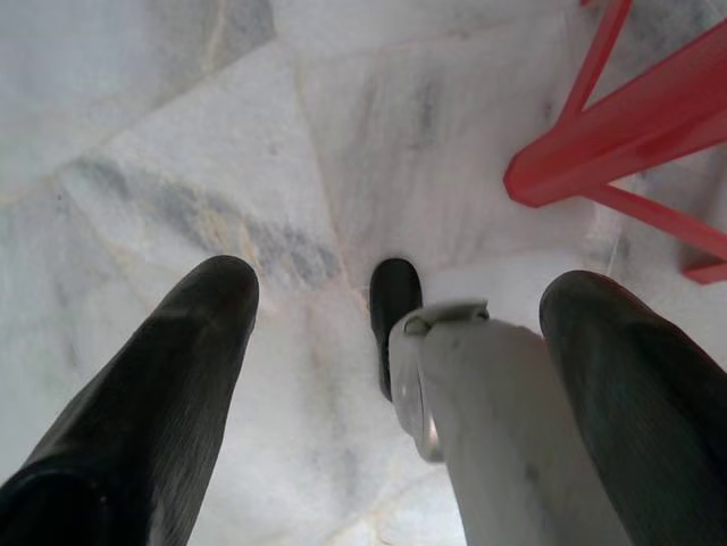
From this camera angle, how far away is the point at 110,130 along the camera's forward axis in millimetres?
626

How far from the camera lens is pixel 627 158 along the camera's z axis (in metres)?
0.42

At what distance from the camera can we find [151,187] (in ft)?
2.06

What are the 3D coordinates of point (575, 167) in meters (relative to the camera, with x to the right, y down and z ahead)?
(0.230, -0.113, 0.485)

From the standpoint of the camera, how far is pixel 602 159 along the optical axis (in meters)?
0.44

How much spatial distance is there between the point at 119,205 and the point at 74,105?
150 millimetres

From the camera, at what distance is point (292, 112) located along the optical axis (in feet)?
2.06

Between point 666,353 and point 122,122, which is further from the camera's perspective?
point 122,122

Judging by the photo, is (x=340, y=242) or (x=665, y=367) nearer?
(x=665, y=367)

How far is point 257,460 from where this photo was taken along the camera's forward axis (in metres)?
0.63

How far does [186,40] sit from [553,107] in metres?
0.52

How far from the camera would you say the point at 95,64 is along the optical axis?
24.61 inches

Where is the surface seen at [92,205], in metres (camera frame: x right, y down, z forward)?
(-0.367, -0.093, 0.627)

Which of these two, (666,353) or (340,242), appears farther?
(340,242)

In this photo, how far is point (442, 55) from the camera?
635 mm

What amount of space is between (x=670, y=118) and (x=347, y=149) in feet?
1.26

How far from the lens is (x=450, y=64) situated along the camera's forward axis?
63.5 cm

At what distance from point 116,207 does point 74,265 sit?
0.10 m

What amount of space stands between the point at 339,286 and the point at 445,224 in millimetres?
170

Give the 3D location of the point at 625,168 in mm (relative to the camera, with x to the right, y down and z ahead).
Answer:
(256, -101, 436)

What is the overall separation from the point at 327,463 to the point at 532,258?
40.1 cm
